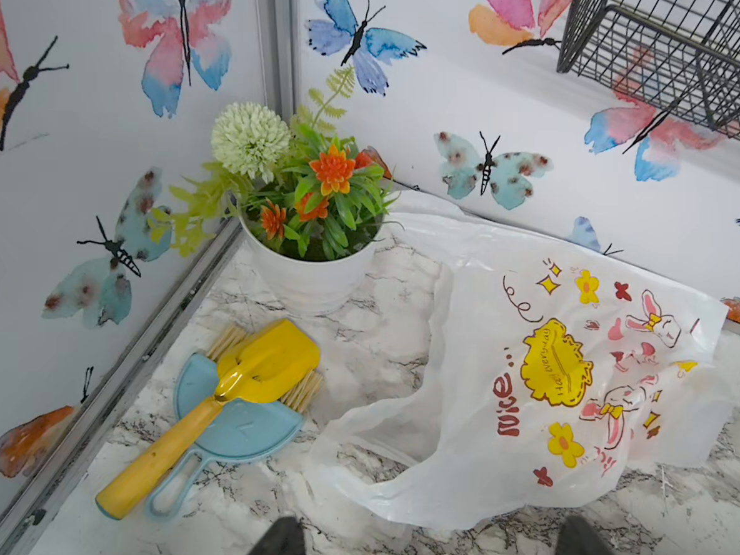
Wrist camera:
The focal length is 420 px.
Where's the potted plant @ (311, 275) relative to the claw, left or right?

Left

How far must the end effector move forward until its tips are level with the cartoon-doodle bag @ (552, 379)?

25.5 cm

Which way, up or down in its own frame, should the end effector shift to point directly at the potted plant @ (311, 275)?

Down

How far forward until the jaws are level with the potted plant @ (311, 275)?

27.2 cm

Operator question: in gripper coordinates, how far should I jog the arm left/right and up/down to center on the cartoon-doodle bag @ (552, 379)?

Right 12.0 cm and down 15.7 cm

